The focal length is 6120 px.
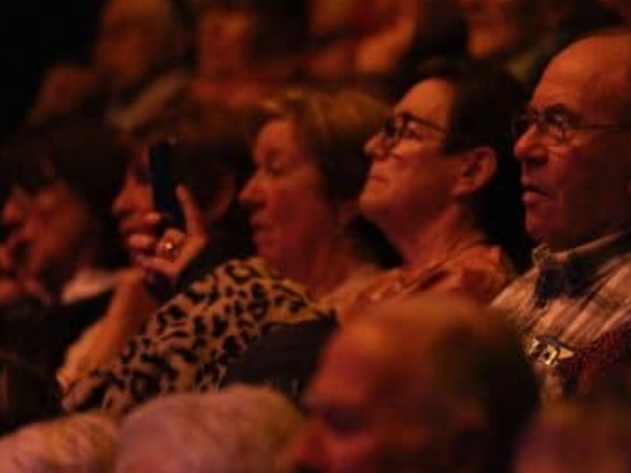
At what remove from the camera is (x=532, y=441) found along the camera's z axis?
715cm

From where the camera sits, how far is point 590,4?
1395cm

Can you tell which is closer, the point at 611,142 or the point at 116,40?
the point at 611,142

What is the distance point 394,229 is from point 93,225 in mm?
2185

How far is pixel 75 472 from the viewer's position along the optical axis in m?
9.10

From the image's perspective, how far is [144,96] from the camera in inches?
652

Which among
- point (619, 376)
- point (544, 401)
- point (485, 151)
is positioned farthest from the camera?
point (485, 151)

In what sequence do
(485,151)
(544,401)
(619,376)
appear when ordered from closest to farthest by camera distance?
(619,376) < (544,401) < (485,151)

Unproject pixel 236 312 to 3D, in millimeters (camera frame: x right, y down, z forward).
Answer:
(-137, 132, 10627)

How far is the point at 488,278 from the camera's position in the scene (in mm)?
10912

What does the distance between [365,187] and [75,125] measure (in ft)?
6.87

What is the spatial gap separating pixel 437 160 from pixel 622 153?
3.34ft

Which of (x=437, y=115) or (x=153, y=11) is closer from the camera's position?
(x=437, y=115)

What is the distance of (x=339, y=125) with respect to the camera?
39.3 ft

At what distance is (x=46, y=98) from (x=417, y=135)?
593cm

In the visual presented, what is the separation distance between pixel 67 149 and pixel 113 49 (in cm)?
353

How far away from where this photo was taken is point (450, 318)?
7.75 meters

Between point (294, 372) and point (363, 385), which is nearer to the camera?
point (363, 385)

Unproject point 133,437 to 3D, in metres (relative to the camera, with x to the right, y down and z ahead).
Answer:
(-0.26, 0.28, 8.62)

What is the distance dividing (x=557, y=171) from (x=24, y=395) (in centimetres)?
97

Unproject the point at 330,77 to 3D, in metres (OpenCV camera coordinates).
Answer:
(0.04, -0.41, 15.55)

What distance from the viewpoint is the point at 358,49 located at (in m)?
15.6

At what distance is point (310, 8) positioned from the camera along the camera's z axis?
1728 centimetres
